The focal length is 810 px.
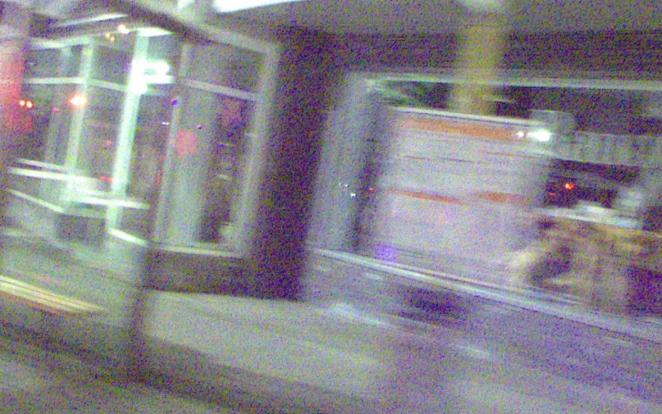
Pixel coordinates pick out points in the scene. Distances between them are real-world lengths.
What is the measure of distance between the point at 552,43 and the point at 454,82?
1523mm

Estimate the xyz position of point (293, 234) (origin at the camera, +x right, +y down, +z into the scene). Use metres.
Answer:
(-0.48, 0.32, 9.86)

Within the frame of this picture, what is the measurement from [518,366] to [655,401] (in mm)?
1226

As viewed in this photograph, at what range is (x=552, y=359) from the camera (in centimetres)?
758

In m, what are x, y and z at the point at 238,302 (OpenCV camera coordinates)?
(-1.06, 1.05, 9.16)

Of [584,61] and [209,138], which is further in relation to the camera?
[209,138]

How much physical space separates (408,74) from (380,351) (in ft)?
10.1

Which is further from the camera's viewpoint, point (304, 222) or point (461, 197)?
point (304, 222)

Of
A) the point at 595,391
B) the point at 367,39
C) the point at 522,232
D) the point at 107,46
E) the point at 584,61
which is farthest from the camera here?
the point at 107,46

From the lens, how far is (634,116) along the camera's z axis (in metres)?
13.0

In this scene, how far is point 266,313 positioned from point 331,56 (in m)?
3.13

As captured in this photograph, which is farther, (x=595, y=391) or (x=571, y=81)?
(x=571, y=81)

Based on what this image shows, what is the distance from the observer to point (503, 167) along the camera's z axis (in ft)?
14.6

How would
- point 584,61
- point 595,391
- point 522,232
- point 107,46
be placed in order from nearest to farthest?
point 522,232 < point 595,391 < point 584,61 < point 107,46

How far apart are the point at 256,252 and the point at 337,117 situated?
1.83 m

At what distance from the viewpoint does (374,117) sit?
10487mm

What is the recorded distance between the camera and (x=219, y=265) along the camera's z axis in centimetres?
969

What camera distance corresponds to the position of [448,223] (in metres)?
4.57

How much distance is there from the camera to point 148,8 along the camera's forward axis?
5046 mm

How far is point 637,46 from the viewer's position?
7313mm

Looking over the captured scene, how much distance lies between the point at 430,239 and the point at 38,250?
7.79 meters

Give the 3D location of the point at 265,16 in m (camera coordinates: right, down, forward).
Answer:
(-0.80, -2.17, 9.54)

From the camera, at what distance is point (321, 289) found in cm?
957
